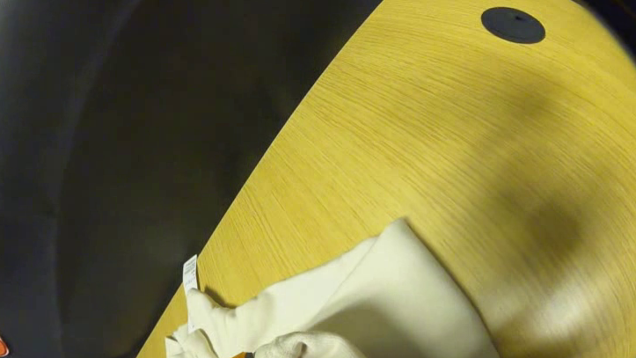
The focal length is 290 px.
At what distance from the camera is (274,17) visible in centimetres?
22.9

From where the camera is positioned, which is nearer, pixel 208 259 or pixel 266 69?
pixel 266 69

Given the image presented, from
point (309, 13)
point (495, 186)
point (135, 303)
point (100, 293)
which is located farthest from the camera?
point (135, 303)

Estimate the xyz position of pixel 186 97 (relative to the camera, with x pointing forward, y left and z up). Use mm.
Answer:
(233, 115, 91)

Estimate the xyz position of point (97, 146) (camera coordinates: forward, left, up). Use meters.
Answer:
(0.204, 0.201, 0.045)

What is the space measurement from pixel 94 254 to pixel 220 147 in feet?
0.725

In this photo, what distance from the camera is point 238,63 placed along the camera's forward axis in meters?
0.241

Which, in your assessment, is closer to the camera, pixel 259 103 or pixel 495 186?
pixel 495 186

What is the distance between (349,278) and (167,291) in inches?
13.22

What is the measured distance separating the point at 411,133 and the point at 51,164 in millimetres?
315

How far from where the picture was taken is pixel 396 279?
152 mm

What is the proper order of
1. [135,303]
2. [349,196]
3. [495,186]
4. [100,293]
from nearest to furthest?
[495,186] < [349,196] < [100,293] < [135,303]

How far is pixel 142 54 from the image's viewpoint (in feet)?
0.612

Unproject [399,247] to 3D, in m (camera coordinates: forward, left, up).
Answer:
(0.159, -0.050, -0.044)

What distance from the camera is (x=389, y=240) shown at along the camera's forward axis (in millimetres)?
165

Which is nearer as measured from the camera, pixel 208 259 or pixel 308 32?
pixel 308 32

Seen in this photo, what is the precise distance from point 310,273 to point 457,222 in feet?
0.368

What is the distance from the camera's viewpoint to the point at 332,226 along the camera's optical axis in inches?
8.21

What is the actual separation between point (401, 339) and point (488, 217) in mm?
91

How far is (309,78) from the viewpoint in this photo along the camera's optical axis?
288mm

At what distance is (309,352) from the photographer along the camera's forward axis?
102 mm

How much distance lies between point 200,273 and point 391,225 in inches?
10.32

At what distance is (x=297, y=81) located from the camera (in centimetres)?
28.4
